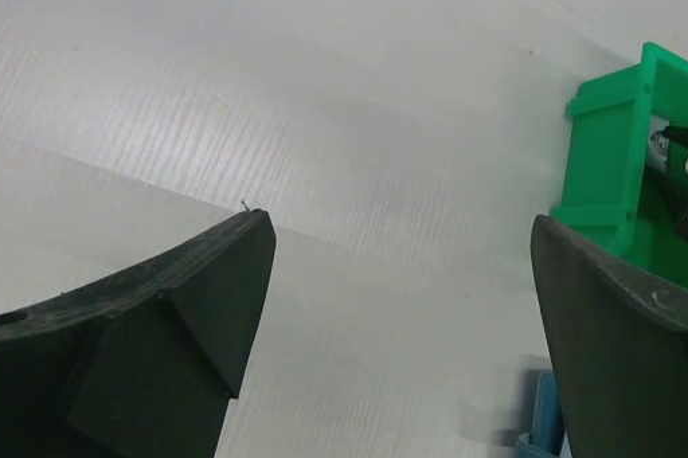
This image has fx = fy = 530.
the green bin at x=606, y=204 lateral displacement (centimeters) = right by 13.1
